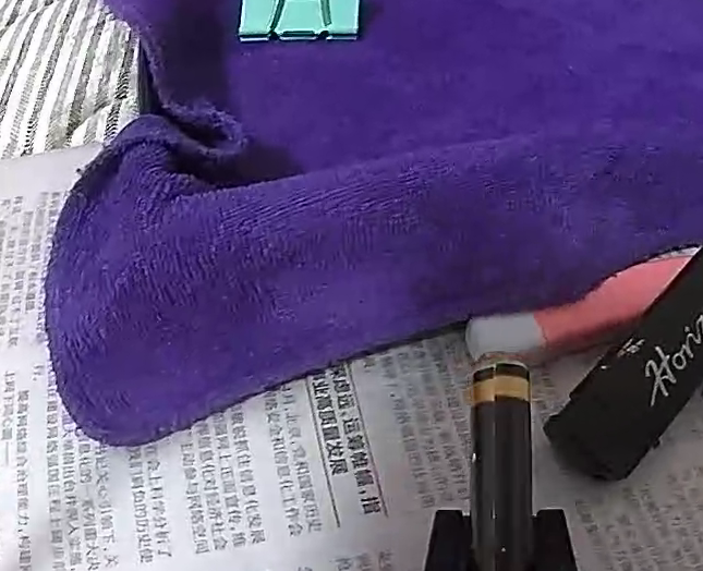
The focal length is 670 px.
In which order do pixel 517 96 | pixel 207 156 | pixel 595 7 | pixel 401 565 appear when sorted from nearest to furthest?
pixel 401 565 < pixel 207 156 < pixel 517 96 < pixel 595 7

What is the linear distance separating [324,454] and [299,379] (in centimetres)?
2.0

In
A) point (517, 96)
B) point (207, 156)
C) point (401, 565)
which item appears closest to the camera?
point (401, 565)

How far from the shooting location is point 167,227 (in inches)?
5.01

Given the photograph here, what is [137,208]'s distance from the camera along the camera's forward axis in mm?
129

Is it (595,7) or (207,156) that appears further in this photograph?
(595,7)

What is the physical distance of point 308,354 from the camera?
146mm

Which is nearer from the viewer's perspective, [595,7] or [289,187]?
[289,187]

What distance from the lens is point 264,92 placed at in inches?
8.15

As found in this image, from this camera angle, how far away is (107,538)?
12.6 centimetres

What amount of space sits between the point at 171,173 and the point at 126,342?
0.036 meters

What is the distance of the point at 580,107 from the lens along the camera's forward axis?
8.24 inches

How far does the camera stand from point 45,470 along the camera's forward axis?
13.4cm

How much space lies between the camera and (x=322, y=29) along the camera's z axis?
0.731ft

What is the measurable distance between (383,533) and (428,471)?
17mm

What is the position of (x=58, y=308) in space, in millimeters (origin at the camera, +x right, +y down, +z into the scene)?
(-64, 3, 135)

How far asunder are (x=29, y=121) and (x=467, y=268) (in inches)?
6.45

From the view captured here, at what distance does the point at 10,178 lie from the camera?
0.618 feet

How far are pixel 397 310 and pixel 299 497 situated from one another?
46 millimetres

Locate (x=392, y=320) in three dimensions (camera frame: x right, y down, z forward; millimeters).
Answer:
(9, 8, 149)

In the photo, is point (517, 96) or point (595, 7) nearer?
point (517, 96)

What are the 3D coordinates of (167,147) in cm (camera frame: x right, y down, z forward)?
(-4.1, -3.0, 14.2)

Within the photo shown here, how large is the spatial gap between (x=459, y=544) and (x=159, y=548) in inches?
2.50
